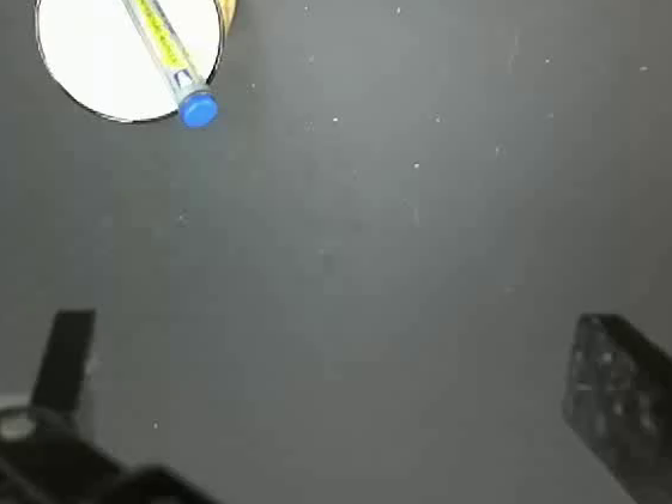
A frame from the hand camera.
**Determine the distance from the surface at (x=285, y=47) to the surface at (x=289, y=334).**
Roughly 20cm.

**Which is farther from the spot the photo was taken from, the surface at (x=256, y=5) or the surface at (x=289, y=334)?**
The surface at (x=289, y=334).

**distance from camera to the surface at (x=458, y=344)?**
Roughly 61cm.

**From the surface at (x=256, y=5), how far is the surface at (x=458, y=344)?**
Roughly 26cm.

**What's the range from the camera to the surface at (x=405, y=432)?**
Roughly 65cm.

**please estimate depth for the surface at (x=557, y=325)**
Roughly 60cm.

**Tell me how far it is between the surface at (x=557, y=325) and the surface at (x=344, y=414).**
Roughly 16cm.

